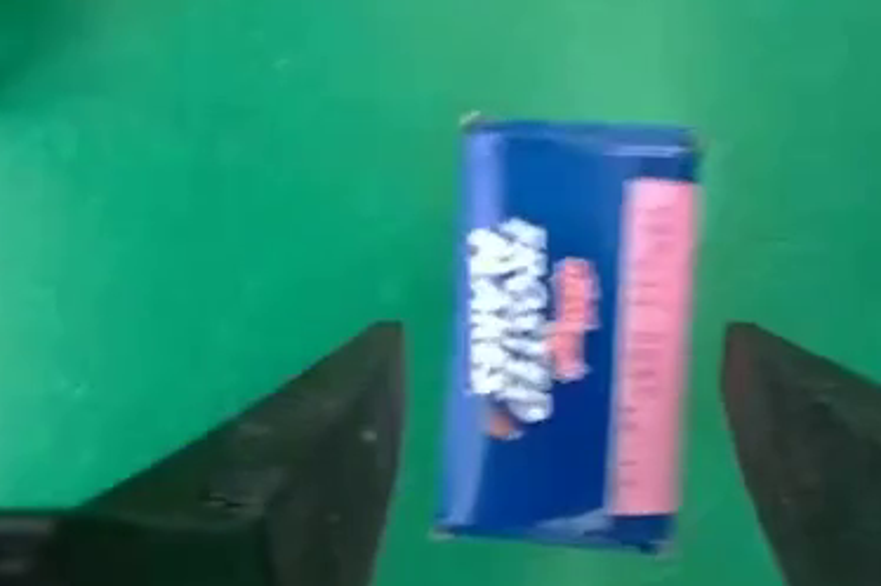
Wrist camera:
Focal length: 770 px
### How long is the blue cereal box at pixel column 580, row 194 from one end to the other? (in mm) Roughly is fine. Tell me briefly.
Roughly 72 millimetres.

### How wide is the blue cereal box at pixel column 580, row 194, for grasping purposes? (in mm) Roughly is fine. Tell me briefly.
Probably around 41 millimetres.

